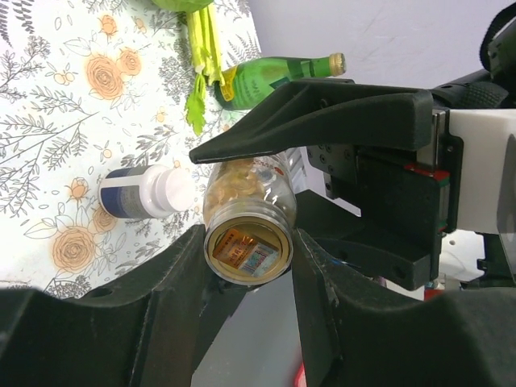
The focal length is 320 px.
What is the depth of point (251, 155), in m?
0.17
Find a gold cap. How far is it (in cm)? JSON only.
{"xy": [337, 62], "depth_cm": 39.9}
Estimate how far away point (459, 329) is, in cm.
3.5
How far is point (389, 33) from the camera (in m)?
0.55
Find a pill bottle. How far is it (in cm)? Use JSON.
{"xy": [151, 191], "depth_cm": 27.5}
